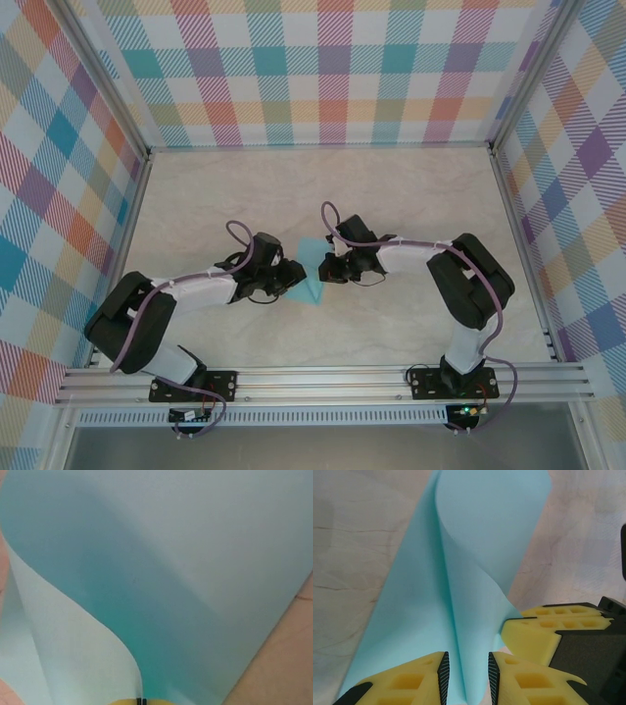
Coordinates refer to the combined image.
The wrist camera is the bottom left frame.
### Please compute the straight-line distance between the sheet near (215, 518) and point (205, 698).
5.0 cm

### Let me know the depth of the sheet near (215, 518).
8.8 cm

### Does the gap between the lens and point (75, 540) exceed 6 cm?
yes

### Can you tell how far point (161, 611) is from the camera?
10.4 cm

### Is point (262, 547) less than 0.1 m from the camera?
yes

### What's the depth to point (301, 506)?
7.6 cm

